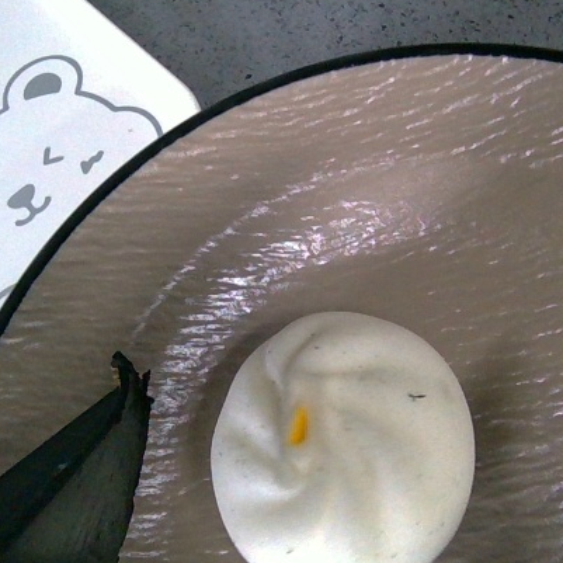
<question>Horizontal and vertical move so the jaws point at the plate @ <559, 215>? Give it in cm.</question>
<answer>5.2 centimeters right and 1.2 centimeters up</answer>
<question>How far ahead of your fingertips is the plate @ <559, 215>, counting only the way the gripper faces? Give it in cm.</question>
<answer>5.5 centimeters</answer>
